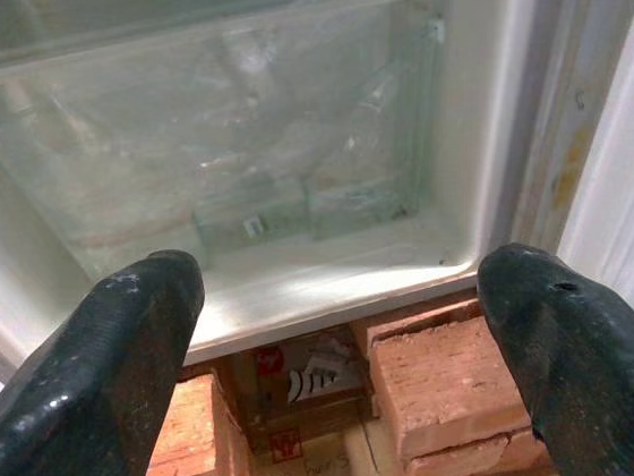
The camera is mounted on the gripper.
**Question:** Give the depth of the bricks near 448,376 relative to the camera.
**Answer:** 394 millimeters

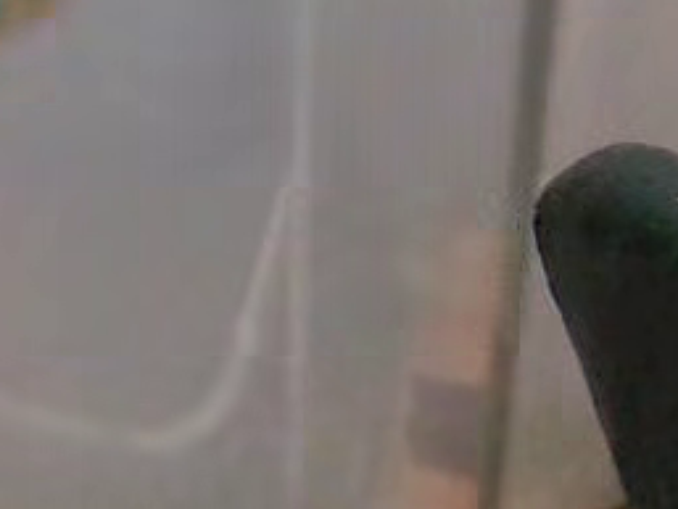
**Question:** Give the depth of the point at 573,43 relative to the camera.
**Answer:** 515 millimeters

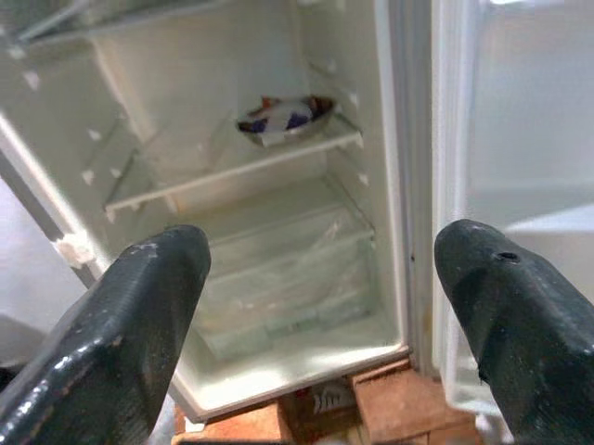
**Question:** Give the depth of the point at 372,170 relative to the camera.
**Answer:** 559 millimeters

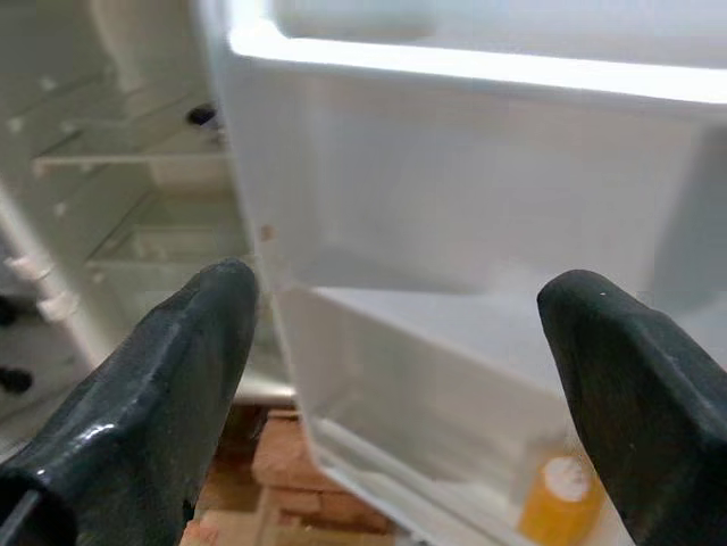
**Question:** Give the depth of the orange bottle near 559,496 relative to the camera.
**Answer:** 447 millimeters

